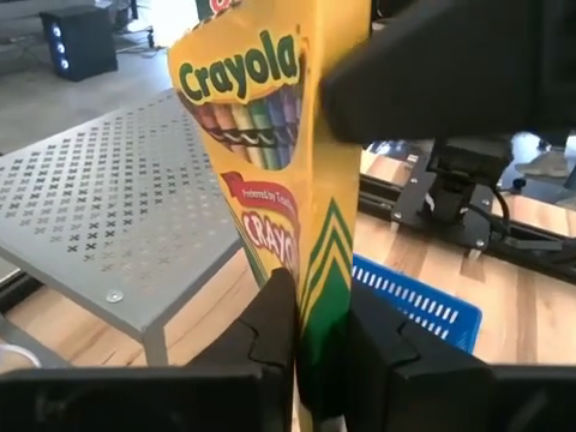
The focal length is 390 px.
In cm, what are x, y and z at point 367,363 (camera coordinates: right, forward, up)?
(1.4, 6.7, -2.5)

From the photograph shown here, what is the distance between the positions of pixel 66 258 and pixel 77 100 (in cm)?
320.4

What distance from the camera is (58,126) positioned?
8.405ft

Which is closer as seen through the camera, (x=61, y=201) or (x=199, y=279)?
(x=199, y=279)

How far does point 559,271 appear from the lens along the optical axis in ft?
1.60

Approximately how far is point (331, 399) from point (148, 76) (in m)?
3.79

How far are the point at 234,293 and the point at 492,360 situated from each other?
10.74 inches

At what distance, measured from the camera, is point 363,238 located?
1.722ft

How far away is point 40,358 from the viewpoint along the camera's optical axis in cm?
34.1

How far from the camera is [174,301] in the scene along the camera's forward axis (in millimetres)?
221

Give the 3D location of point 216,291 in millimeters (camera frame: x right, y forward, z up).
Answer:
(-79, 428, -83)

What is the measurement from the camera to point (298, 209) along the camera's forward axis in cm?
7.8

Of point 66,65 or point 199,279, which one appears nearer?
point 199,279

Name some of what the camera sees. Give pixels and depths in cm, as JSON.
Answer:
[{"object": "Crayola packet", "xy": [276, 169], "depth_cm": 8.8}]

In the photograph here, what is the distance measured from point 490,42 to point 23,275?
1.536 feet

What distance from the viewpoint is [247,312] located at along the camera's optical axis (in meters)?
0.08

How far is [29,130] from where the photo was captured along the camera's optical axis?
8.172ft

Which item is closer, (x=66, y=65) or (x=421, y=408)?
(x=421, y=408)
